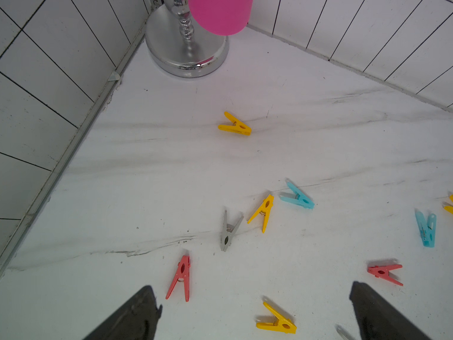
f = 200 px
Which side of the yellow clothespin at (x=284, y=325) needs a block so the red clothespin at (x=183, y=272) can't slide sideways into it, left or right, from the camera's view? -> Left
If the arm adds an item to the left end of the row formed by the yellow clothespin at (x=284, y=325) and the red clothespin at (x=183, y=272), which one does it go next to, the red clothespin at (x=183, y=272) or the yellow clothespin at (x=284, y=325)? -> The red clothespin
